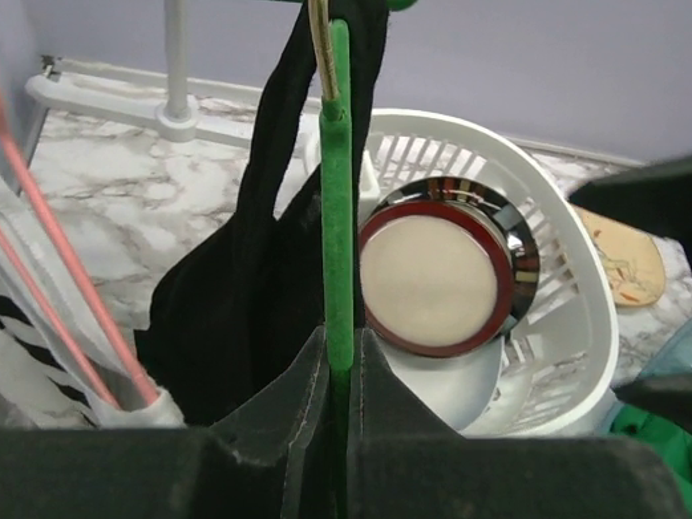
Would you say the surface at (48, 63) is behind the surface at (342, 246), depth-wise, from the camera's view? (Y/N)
Y
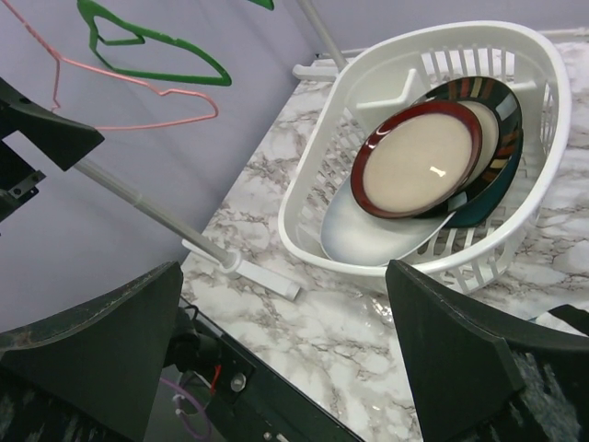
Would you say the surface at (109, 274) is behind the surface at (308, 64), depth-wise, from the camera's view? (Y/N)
N
